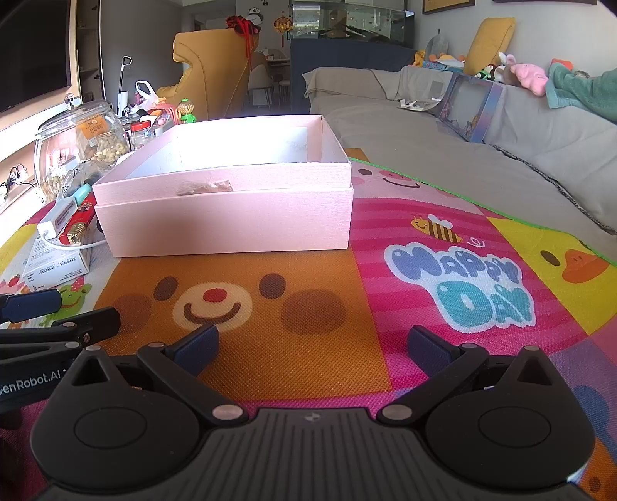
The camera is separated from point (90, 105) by 44.5 cm.
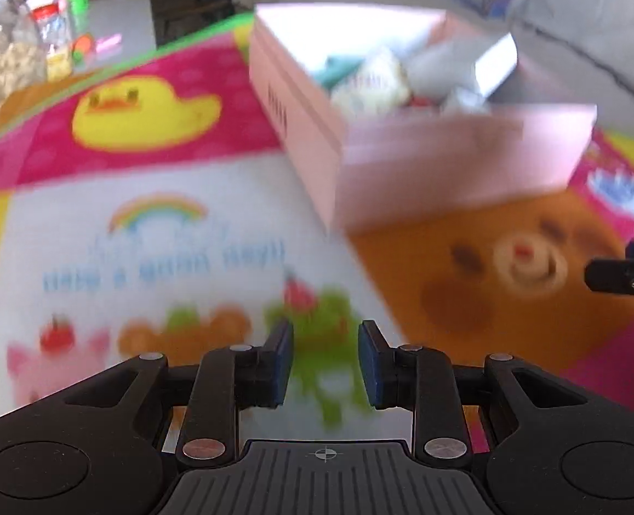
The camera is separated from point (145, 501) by 4.9 cm.
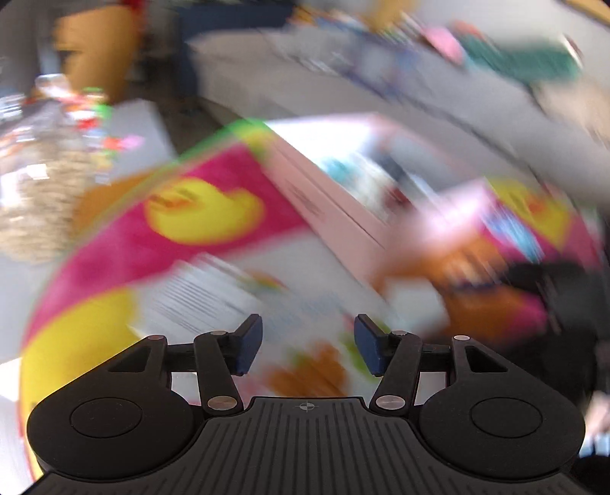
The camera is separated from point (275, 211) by 30.8 cm.
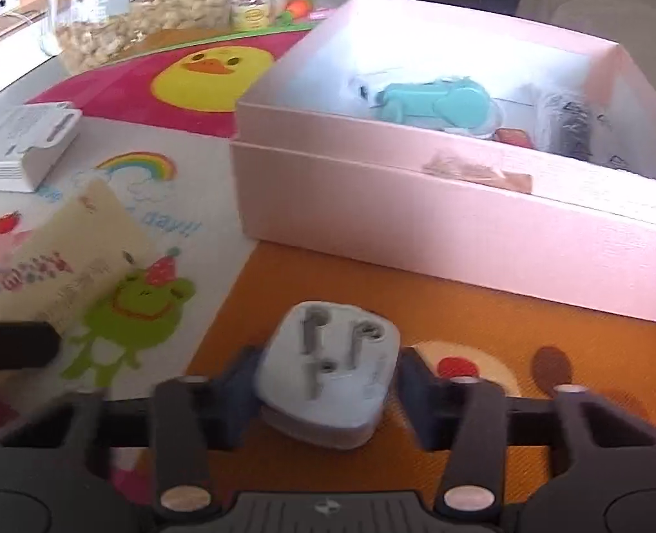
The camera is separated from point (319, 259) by 21.2 cm.
